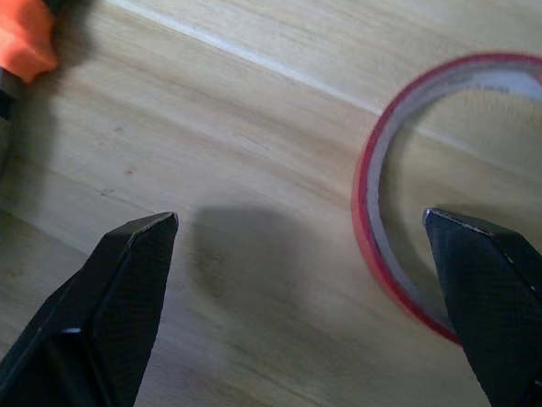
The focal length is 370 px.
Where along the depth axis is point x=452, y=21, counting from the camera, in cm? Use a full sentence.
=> From the lens, point x=452, y=21 is about 12.0 centimetres away.
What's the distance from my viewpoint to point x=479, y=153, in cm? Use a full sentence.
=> Seen from the camera, point x=479, y=153 lies at a depth of 11.4 centimetres.
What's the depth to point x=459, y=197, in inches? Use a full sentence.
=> From the viewpoint of this photo, point x=459, y=197 is 4.4 inches away.
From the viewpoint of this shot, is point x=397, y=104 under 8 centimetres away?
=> No
